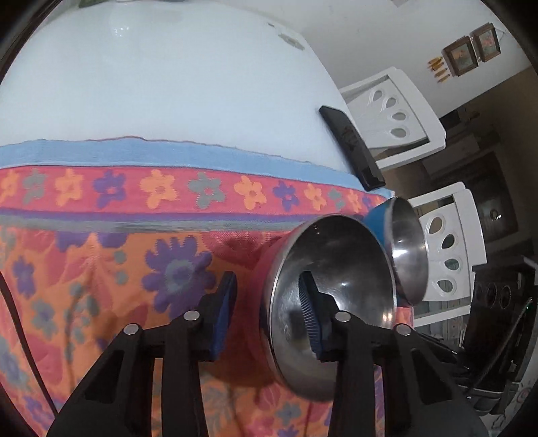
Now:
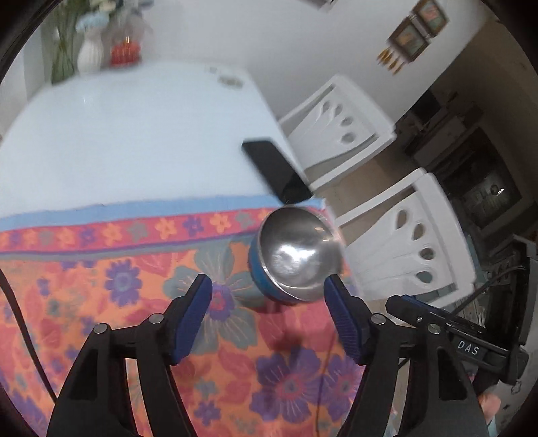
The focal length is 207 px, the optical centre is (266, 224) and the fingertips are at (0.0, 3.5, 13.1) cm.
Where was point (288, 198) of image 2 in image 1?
[368, 182]
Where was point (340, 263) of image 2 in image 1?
[428, 265]
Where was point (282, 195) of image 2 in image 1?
[362, 178]
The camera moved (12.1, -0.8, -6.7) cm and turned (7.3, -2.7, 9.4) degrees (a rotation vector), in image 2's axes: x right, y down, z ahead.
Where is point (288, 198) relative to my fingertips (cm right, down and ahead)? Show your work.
Match in image 1: (368, 182)
Lens distortion: too large to triangulate
Estimated depth ≈ 34.9 cm
Right of the camera = (x − centre x) × depth ÷ focal length = (288 − 266) × 34.9 ÷ 207 = 3.7 cm
Down from the camera = (y − centre y) × depth ÷ focal length = (198 − 224) × 34.9 ÷ 207 = -4.4 cm
From the fingertips = (right, down, depth) − fingertips = (3.7, -4.4, 34.9) − (0.0, 3.5, 13.1) = (3.7, -7.9, 21.8) cm
Would the fingertips close on that exact spot? no
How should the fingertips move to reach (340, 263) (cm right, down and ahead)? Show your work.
Match in image 1: (428, 265)
Lens distortion: too large to triangulate
Estimated depth ≈ 25.0 cm
Right of the camera ≈ 9.4 cm
Down from the camera ≈ 4.9 cm
From the fingertips = (right, down, depth) − fingertips = (9.4, 4.9, 25.0) − (0.0, 3.5, 13.1) = (9.4, 1.4, 11.9) cm
Would the fingertips close on that exact spot? no
